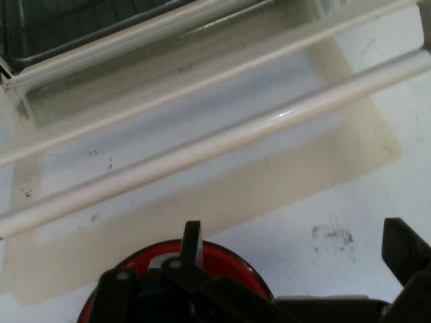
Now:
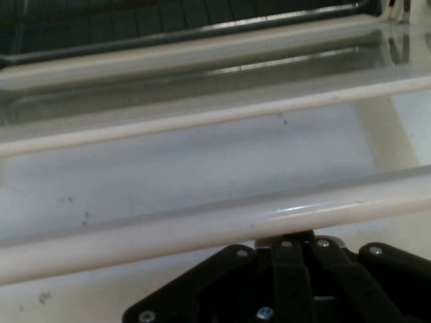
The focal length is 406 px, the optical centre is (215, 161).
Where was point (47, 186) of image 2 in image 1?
[77, 147]
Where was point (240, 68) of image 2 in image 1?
[201, 27]
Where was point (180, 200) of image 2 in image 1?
[176, 135]
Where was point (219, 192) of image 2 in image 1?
[203, 124]
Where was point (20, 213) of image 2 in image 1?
[63, 169]
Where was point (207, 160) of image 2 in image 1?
[190, 103]
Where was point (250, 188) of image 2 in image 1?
[226, 116]
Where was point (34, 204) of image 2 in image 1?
[71, 161]
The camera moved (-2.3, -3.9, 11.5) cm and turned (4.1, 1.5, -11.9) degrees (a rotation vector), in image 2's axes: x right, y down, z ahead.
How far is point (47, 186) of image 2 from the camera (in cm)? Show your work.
In image 1: (77, 147)
Lens distortion: small
With the camera's turn undone = (77, 147) rotated by (-4.1, -1.5, 11.9) degrees = (68, 146)
Parallax in y = 146 - 186 = -40 px
Pixels from centre = 146 - 161 = -15 px
Depth = (focal length × move down - pixels from centre × move ahead) / parallax = (406 × (-3.9) - (-15) × 11.5) / (-40) = (-1583.4 - (-172.5)) / (-40) = -1410.9 / (-40) = 35.3 cm
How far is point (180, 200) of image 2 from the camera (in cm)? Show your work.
In image 1: (176, 135)
Lens distortion: small
With the camera's turn undone = (176, 135) rotated by (-4.1, -1.5, 11.9) degrees = (169, 155)
Parallax in y = 155 - 200 = -45 px
Pixels from centre = 155 - 161 = -6 px
Depth = (focal length × move down - pixels from centre × move ahead) / parallax = (406 × (-3.9) - (-6) × 11.5) / (-45) = (-1583.4 - (-69)) / (-45) = -1514.4 / (-45) = 33.7 cm
